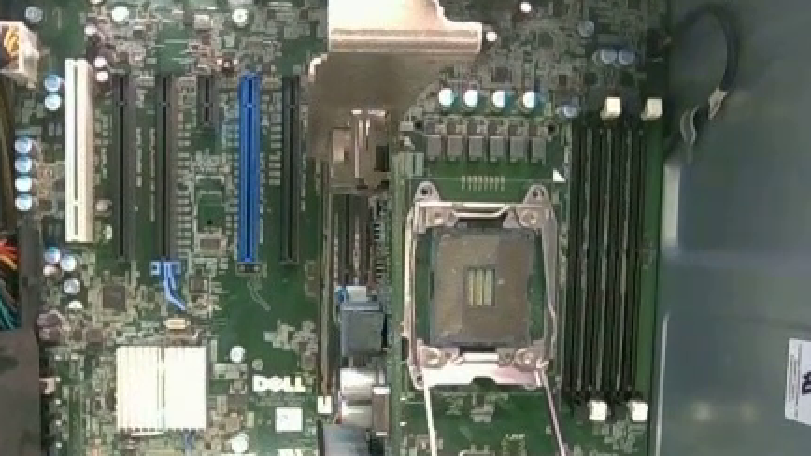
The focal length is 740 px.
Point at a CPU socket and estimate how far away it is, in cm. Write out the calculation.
Position in the image: (479, 279)
Edges: (478, 377), (481, 201)
Size in the image = √((481 - 478)² + (377 - 201)²) = 176 px
True size ≈ 8.7 cm
Depth = focal length × true size / size in the image = 740 × 8.7 / 176 = 36.6 cm
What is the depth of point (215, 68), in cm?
35.9
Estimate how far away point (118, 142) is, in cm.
35.9
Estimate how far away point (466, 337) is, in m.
0.369
